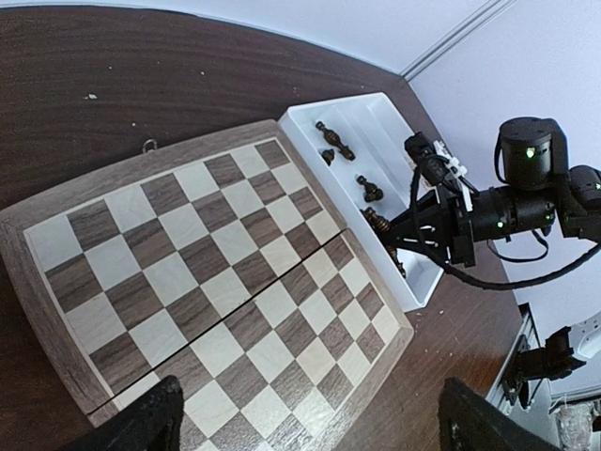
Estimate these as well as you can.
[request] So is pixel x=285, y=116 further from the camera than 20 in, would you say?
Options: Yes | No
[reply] No
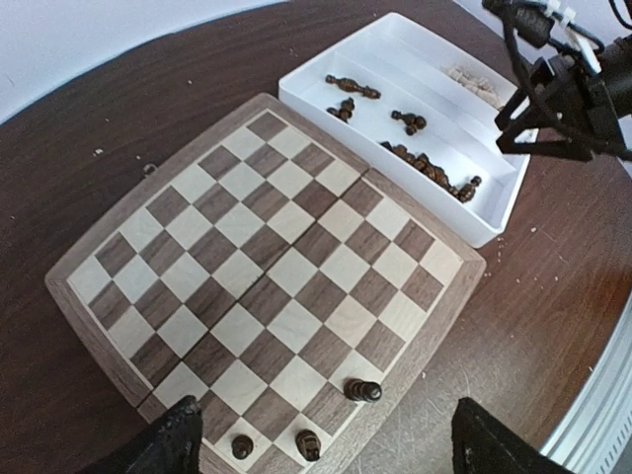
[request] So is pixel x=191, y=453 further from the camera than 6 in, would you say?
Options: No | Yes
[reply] No
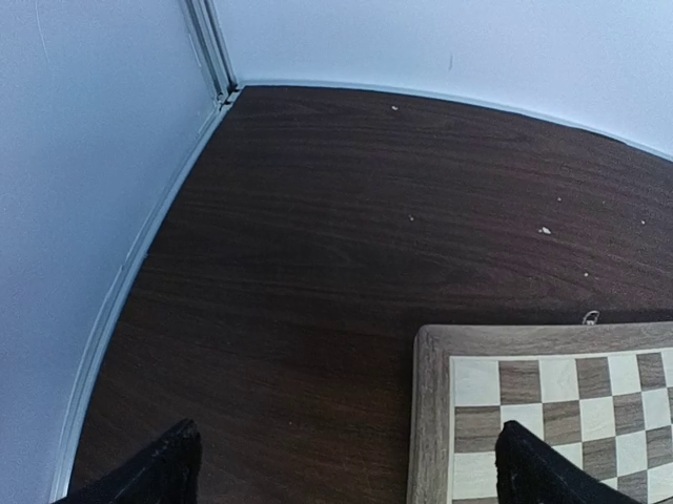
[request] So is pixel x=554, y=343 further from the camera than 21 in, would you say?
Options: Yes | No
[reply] No
